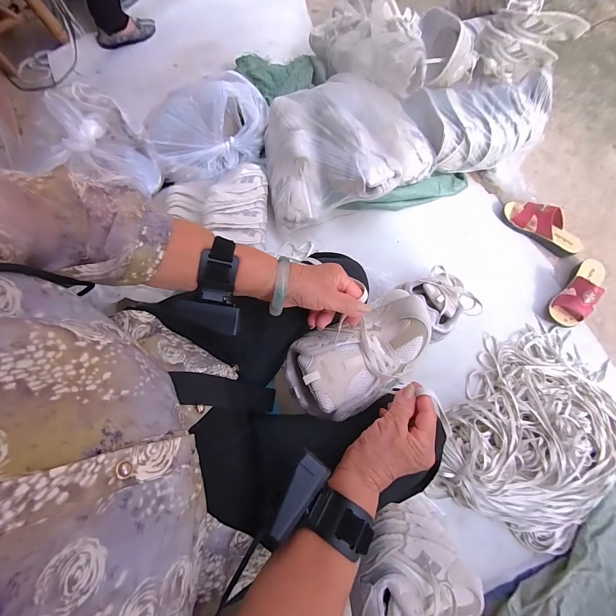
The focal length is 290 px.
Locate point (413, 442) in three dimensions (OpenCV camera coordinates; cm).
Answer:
(10.4, 13.3, 29.0)

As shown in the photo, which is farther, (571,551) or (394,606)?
(571,551)

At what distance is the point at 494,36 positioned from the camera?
75.1cm

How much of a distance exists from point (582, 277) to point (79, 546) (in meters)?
1.112

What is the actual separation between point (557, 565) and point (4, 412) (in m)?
0.989

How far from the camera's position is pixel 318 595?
22.0cm

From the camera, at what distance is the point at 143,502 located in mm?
173

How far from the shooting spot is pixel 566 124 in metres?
1.032

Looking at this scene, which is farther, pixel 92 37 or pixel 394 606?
pixel 92 37

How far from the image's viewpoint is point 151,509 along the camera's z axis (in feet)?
0.576

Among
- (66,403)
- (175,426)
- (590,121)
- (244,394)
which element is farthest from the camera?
(590,121)

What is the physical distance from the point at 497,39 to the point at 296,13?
83.3 centimetres

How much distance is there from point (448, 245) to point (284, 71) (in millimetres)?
829

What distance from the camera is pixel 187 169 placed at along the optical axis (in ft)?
2.692

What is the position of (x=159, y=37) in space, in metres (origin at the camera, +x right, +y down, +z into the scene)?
(-0.606, -1.101, 1.194)

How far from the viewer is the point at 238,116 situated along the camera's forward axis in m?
0.773

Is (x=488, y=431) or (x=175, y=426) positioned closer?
(x=175, y=426)

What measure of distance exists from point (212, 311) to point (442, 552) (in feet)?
1.675

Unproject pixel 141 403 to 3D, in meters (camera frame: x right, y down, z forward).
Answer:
(-0.112, 0.064, 0.198)

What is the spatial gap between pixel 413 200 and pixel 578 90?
852mm

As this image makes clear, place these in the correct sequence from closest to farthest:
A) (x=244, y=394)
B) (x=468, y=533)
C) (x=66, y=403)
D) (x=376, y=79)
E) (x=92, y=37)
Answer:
(x=66, y=403)
(x=244, y=394)
(x=468, y=533)
(x=376, y=79)
(x=92, y=37)

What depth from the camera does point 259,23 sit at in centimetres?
121.2

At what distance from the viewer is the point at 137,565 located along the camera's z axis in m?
0.162
